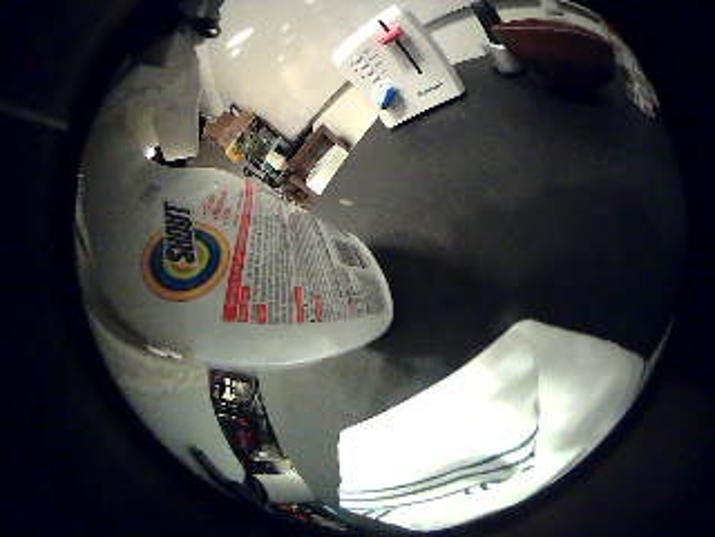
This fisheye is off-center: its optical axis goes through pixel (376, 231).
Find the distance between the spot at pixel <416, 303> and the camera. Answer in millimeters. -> About 119 mm.
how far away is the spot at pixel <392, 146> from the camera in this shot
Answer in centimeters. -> About 27.5 cm.
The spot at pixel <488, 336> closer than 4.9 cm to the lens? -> No.
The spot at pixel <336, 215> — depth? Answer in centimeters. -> About 27.6 cm.
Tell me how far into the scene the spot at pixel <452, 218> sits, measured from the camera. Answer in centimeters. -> About 13.6 cm.
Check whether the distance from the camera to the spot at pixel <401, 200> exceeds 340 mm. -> No.
